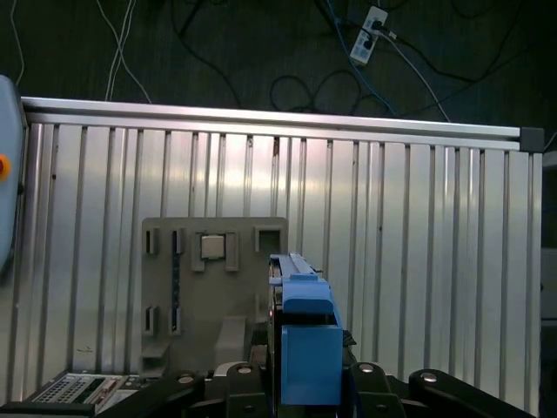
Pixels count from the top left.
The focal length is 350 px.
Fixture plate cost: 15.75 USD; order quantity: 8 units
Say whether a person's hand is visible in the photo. No, there is no person's hand in view.
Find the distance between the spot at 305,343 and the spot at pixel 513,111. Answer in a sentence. Measured in 3D, the distance from the spot at 305,343 to the spot at pixel 513,111 is 1.699m.
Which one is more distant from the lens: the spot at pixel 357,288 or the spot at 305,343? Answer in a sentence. From the camera's viewpoint, the farther of the spot at pixel 357,288 and the spot at 305,343 is the spot at pixel 357,288.
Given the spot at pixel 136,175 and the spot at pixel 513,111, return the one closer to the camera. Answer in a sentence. For the spot at pixel 136,175 versus the spot at pixel 513,111, closer to the camera is the spot at pixel 136,175.
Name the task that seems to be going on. Robotic assembly of computer parts
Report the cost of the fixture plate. 15.75 USD
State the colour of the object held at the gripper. The object at the gripper is blue.
